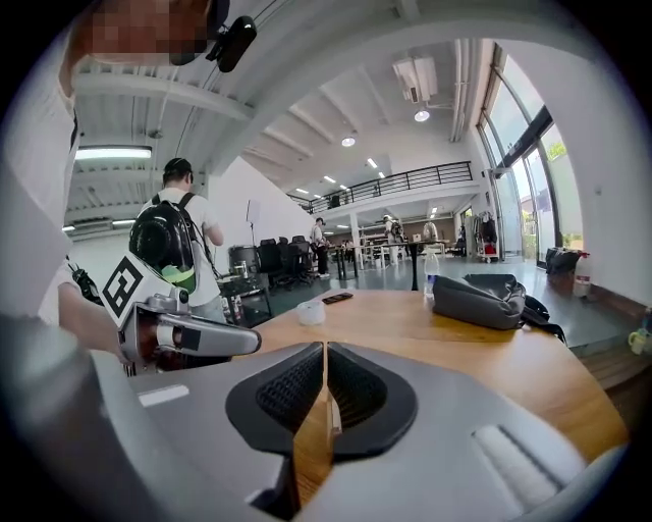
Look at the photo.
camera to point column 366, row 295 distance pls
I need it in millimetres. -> About 828 mm.
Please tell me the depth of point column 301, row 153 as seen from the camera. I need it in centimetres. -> About 501.7 cm.
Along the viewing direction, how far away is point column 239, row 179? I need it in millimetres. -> About 2877 mm.
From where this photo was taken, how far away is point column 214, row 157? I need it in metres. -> About 1.869 m.
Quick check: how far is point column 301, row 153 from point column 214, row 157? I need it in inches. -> About 160.6 in.
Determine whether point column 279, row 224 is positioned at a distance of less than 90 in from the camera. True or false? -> False.
